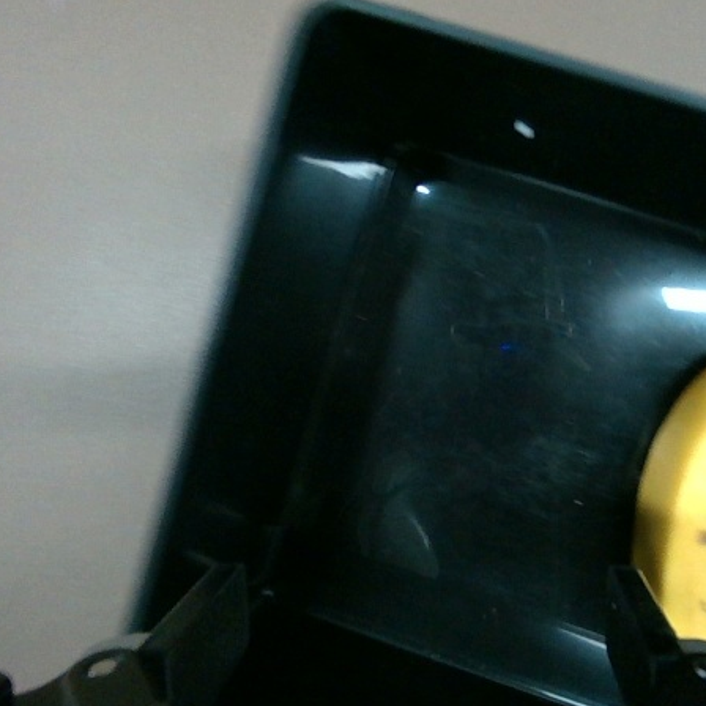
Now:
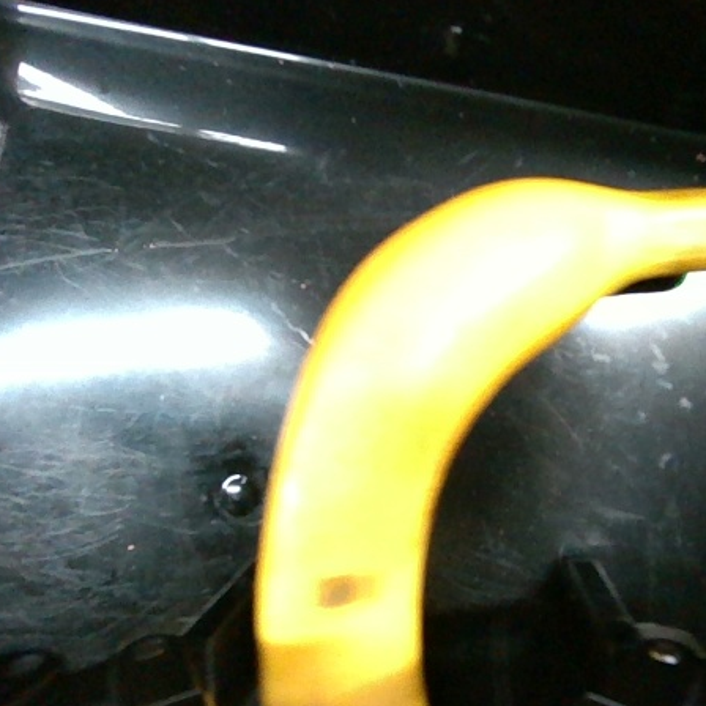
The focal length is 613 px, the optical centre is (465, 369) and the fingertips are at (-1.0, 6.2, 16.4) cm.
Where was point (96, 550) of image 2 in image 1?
[559, 500]
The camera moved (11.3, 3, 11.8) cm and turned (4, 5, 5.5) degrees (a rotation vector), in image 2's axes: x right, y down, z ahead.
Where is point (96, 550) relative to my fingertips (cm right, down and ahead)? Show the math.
Match in image 1: (559, 500)
Lens distortion: small
With the camera's turn undone = (559, 500) rotated by (-4, -5, -5.5) degrees = (520, 537)
Disparity in x = 520 - 96 = 424 px
Pixels from centre = 520 - 465 = 55 px
Depth = (focal length * move right - pixels from centre * move ahead) / disparity = (613 * 11.3 - 55 * 11.8) / 424 = (6926.9 - 649) / 424 = 6277.9 / 424 = 14.8 cm
Right of the camera = (x - centre x) * depth / focal length = (96 - 465) * 14.8 / 613 = -8.9 cm
Down from the camera = (y - centre y) * depth / focal length = (550 - 369) * 14.8 / 613 = 4.4 cm
Offset = (right, down, depth) - fingertips = (-8.9, 4.4, 14.8) - (-1.0, 6.2, 16.4) = (-7.9, -1.8, -1.6) cm
Between the fingers? no
